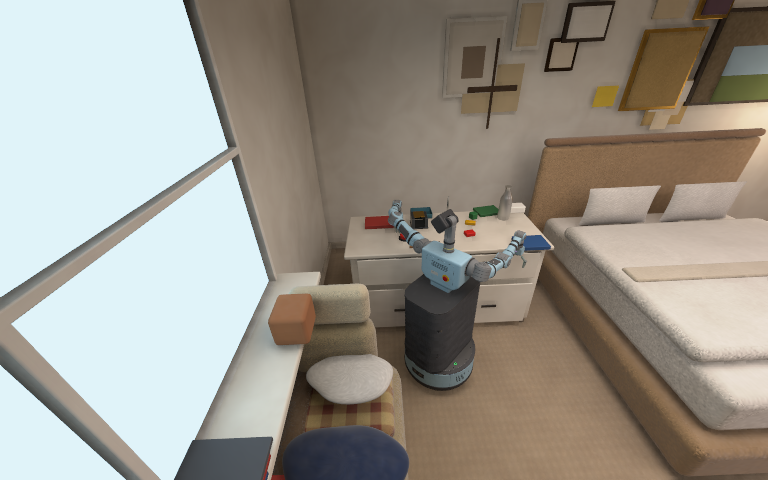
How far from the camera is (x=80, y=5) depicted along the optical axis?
2.294 feet

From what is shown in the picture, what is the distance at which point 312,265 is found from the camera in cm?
288.3

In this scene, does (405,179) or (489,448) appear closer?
(489,448)

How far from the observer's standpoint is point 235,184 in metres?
1.396

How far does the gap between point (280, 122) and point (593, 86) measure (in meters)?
2.879

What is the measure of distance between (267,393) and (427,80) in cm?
279.0

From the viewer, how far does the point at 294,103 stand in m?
2.528

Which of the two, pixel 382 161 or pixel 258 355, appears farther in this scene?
pixel 382 161

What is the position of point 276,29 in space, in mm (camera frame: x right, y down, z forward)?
(-755, -1479, 2156)

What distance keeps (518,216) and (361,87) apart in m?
1.843

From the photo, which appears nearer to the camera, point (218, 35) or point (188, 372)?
point (188, 372)

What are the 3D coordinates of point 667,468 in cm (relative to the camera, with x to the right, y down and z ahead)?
(158.2, 127.5, 171.2)

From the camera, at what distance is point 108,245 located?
70.0 centimetres

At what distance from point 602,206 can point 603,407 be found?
5.297 ft

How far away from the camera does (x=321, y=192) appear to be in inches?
134.02

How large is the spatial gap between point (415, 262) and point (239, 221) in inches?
49.04

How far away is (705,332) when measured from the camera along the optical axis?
1.660 m

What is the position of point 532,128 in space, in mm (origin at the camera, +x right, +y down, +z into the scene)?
(1496, -1124, 3092)

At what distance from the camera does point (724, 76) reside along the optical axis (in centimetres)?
282.0

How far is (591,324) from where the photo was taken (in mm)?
2278

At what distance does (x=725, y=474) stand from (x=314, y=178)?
348.4cm

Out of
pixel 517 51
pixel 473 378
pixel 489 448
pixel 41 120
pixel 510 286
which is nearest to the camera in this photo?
pixel 41 120

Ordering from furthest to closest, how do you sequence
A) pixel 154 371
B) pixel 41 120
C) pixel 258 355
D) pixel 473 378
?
pixel 473 378 > pixel 258 355 > pixel 154 371 > pixel 41 120
